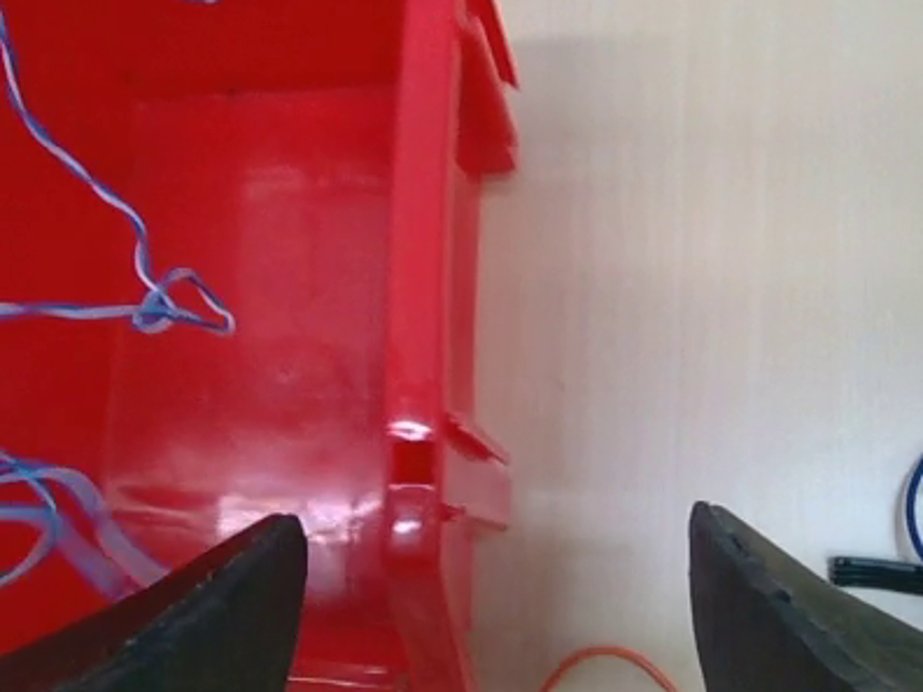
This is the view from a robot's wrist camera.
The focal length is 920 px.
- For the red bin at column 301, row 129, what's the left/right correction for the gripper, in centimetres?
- left by 5.5 centimetres
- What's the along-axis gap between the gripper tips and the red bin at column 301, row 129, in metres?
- 0.136 metres
